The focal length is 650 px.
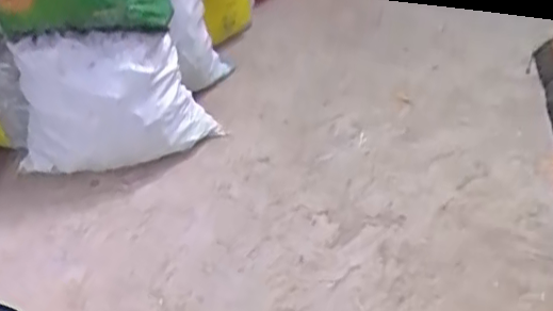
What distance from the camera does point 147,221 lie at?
1.209 meters

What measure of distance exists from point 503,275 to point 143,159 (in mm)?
692

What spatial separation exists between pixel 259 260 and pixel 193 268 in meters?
0.121

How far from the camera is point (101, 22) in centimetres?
115.8

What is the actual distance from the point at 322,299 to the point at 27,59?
0.707m

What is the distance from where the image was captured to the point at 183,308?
1.057 meters

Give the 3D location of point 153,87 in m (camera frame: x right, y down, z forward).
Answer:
(-0.228, -0.126, 1.201)

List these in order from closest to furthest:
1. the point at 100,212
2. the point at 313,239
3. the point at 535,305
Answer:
the point at 535,305 < the point at 313,239 < the point at 100,212

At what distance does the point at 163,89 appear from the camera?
3.937 feet

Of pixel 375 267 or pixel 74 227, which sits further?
pixel 74 227

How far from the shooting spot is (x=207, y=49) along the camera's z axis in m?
1.453

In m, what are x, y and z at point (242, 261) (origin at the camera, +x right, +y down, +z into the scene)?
(-0.058, 0.179, 1.090)

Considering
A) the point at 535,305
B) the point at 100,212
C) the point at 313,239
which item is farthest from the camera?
the point at 100,212

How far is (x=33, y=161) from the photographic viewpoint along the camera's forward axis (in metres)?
1.307

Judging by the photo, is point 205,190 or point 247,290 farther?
point 205,190

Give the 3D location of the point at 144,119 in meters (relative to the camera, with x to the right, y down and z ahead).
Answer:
(-0.245, -0.066, 1.196)

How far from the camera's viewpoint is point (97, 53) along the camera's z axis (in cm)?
117.8

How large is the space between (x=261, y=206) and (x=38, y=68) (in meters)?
0.494

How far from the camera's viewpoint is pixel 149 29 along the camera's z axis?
1.160 meters

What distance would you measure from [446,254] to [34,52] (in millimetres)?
844

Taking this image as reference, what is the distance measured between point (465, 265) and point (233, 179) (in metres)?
0.449

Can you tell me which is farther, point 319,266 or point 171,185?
point 171,185

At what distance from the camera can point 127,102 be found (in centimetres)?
119.2
